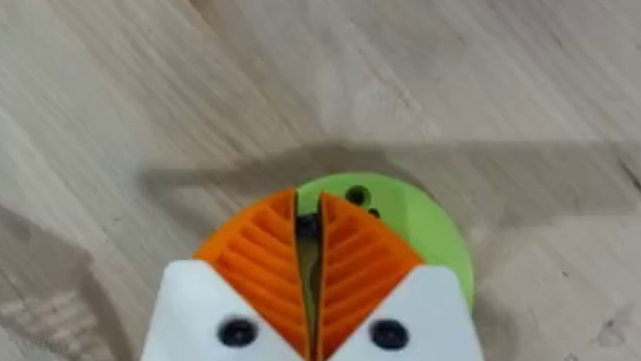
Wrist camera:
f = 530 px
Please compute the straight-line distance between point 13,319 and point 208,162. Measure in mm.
111 millimeters
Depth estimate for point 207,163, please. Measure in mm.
221 millimeters
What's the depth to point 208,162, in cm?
22.1 centimeters
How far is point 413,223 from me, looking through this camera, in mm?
206 millimeters
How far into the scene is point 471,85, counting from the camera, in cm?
21.8 centimeters
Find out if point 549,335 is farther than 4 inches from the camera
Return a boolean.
true
